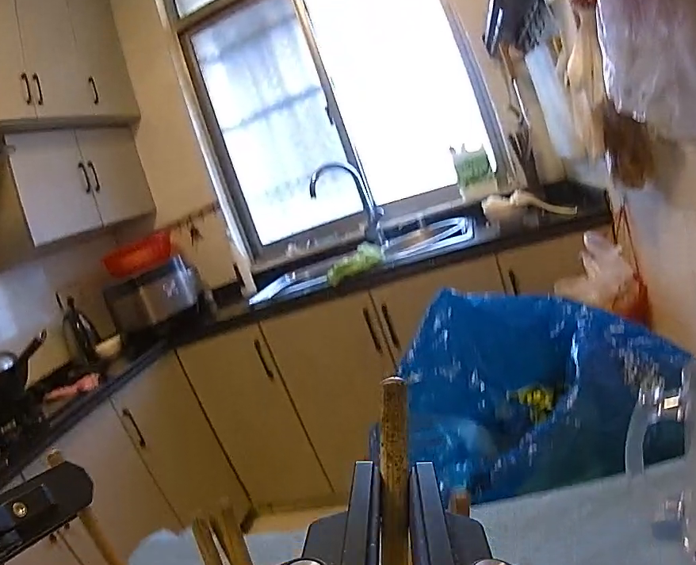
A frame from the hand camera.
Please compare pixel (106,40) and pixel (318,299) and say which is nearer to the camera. Pixel (318,299).
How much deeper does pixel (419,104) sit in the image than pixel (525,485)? About 1.38 m.
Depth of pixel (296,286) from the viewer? About 1.57 m.
